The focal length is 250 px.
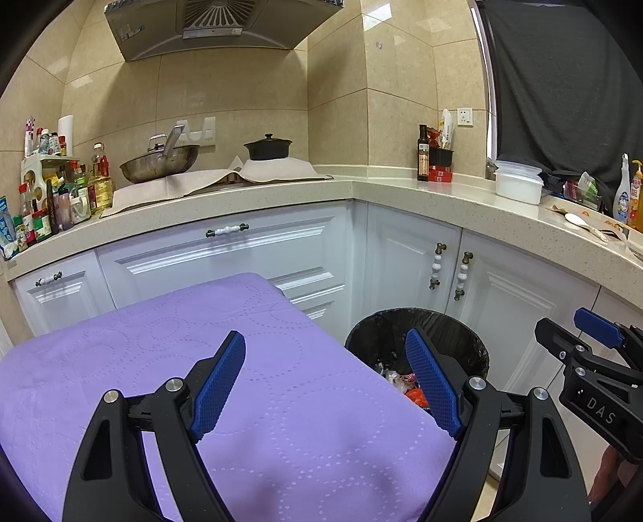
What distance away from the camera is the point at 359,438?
0.650ft

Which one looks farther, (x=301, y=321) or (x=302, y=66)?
(x=302, y=66)

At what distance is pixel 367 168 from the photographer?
84.5cm

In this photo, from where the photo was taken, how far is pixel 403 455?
0.18 meters

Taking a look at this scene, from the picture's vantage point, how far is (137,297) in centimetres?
54.5

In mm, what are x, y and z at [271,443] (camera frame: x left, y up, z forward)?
(52, -168, 192)

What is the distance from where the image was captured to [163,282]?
57.5 cm

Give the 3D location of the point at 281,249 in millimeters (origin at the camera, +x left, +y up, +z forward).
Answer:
(133, 63, 731)

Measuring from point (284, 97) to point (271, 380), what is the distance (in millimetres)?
1277

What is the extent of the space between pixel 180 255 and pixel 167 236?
0.07 meters

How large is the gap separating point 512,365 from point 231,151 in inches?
51.63

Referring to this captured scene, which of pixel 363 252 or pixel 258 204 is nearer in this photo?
pixel 258 204

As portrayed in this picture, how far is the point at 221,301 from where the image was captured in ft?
1.38

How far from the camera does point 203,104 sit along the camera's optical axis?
0.85 metres

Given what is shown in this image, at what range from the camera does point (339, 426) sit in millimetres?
213

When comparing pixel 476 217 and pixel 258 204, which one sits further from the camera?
pixel 258 204

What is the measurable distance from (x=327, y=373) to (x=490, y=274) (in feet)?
1.32

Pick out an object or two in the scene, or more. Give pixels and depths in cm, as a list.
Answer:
- purple cloth (177, 345): 30.9 cm
